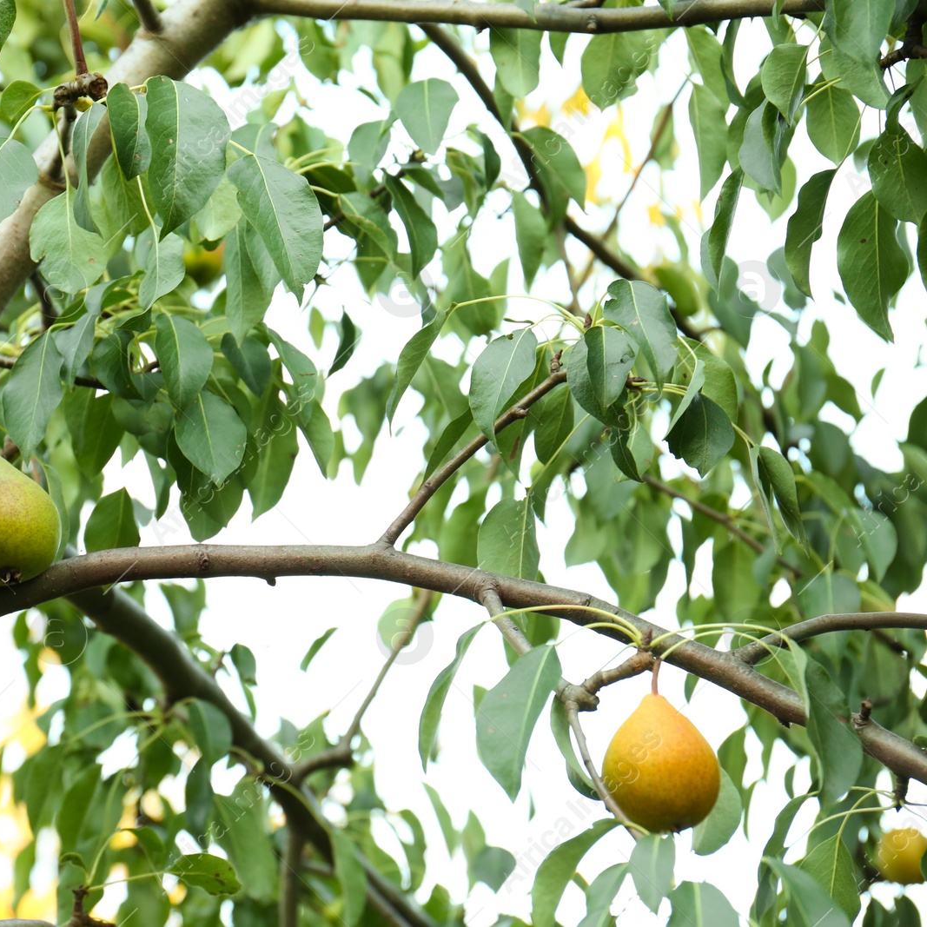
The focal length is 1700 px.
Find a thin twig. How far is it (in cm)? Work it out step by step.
Pixel: (465, 458)
Edge pixels: (377, 541), (563, 370)
Size in pixels = √((563 − 377)² + (541 − 370)²) = 253 px
Real size ≈ 15.2 cm
Distance from the camera = focal length × real size ÷ size in pixels = 1700 × 15.2 ÷ 253 = 102.1 cm
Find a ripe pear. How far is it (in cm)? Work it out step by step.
Pixel: (662, 769)
Edge pixels: (638, 705), (683, 829)
Size in pixels = √((683 − 638)² + (829 − 705)²) = 132 px
Real size ≈ 6.9 cm
Distance from the camera = focal length × real size ÷ size in pixels = 1700 × 6.9 ÷ 132 = 88.9 cm
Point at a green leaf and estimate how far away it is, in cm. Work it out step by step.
Pixel: (826, 725)
Edge pixels: (795, 644), (844, 794)
Size in pixels = √((844 − 795)² + (794 − 644)²) = 158 px
Real size ≈ 8.3 cm
Distance from the camera = focal length × real size ÷ size in pixels = 1700 × 8.3 ÷ 158 = 89.3 cm
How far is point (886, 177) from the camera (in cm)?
101.2
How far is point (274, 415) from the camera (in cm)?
130.8
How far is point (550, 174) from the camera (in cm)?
148.2
